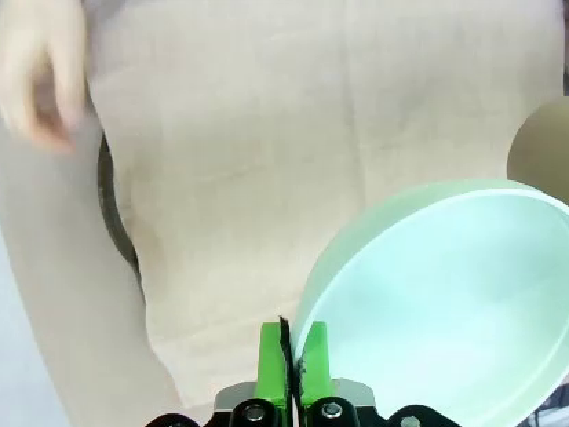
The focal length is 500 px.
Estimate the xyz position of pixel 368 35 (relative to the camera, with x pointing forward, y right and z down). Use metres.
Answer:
(0.388, 0.067, -0.146)

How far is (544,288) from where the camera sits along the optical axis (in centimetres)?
16.4

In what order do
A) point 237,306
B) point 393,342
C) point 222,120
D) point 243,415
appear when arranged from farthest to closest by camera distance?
point 237,306 → point 222,120 → point 393,342 → point 243,415

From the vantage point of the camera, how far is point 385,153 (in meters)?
0.41

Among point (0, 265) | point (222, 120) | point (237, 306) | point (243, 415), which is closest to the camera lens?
point (243, 415)

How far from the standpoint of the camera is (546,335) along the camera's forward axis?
0.17 m

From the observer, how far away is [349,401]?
112 millimetres

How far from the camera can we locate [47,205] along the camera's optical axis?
396 mm

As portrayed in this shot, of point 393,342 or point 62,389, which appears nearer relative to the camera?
point 393,342

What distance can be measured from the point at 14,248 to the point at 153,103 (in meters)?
0.18

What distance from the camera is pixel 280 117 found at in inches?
15.61

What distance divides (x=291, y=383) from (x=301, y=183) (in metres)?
0.29

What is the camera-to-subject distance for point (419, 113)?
1.335 feet

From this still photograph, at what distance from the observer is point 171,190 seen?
1.313ft

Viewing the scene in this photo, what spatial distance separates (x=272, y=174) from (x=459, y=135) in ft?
0.55

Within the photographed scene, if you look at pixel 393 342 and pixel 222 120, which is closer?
pixel 393 342

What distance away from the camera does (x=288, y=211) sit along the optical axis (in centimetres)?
41.4

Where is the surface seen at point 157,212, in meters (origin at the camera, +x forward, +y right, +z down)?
(0.403, -0.104, -0.001)

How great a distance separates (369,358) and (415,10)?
12.48 inches

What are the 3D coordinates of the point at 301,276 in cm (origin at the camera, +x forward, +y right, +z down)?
(42.9, 1.4, 5.4)

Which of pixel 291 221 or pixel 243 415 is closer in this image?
pixel 243 415

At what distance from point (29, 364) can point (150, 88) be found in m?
1.24

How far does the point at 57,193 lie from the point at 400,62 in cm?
30.7
